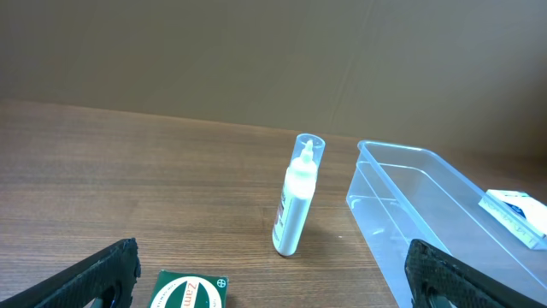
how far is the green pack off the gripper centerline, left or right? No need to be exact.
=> 75 mm to the left.
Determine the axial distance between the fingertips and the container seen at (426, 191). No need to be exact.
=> 276 mm.
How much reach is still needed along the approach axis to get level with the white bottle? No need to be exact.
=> 167 mm.
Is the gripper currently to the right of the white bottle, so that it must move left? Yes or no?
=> No.
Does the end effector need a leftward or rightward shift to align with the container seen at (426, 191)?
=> Right.
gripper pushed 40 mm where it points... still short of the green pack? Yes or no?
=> Yes.
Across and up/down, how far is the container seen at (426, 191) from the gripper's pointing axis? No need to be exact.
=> 227 mm to the right, then 159 mm down.
